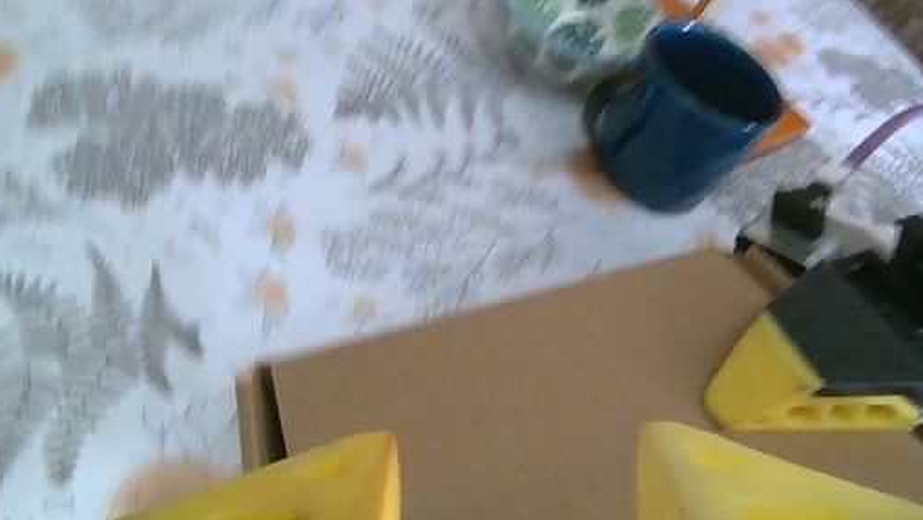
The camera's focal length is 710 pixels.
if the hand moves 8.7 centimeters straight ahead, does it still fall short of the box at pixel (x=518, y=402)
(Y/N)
Y

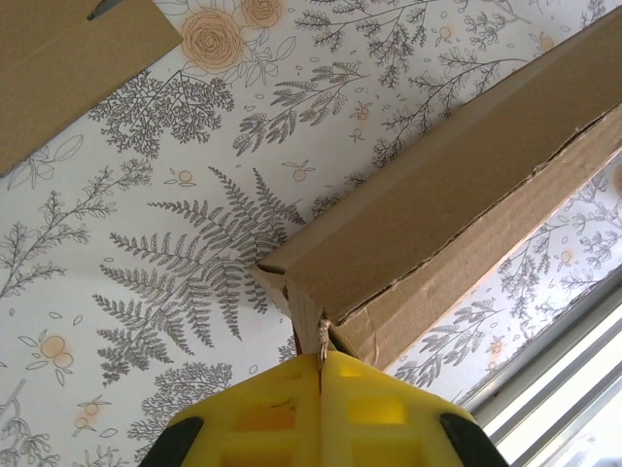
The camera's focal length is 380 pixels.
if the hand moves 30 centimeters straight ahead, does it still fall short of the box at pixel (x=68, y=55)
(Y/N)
N

